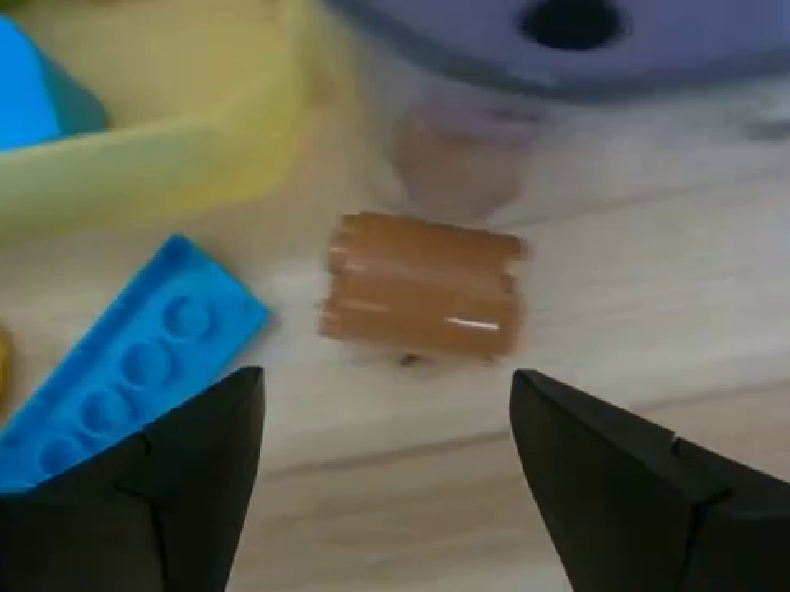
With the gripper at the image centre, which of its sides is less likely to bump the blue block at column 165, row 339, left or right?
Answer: Right.
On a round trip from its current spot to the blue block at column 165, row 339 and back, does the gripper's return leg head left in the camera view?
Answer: No.
